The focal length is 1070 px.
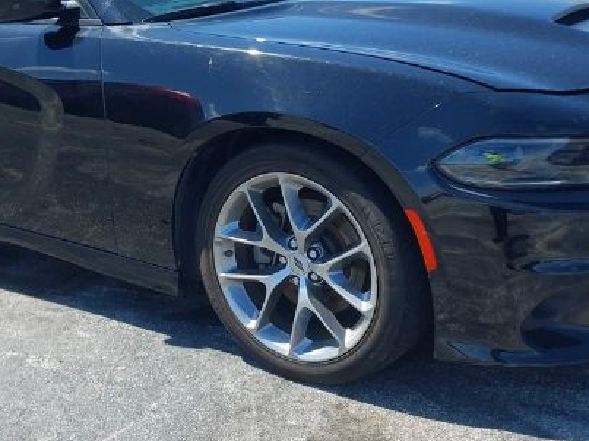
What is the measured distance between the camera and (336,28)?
337 cm

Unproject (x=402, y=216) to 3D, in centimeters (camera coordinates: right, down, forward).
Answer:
(31, -1, 310)

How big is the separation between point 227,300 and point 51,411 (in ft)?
2.17

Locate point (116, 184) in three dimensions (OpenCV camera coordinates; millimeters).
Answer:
(-607, -122, 3617)

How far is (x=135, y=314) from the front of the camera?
4.05 m

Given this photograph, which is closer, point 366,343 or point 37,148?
point 366,343

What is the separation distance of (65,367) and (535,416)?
1545mm

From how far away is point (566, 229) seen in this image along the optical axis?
2901 mm

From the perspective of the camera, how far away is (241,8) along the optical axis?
3.75 m

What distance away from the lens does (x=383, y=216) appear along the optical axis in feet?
10.1

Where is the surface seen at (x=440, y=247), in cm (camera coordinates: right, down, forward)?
(40, 7, 301)

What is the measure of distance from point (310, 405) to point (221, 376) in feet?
1.18

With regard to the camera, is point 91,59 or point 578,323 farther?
point 91,59

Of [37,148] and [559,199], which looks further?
[37,148]

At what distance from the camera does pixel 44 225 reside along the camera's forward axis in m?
3.89

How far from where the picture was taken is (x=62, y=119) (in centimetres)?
368

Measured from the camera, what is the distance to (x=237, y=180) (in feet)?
11.0

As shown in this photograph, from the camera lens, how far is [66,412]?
332 cm

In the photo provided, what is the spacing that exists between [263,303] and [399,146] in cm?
77

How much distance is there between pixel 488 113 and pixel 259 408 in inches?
44.3

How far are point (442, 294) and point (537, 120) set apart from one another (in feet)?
1.79
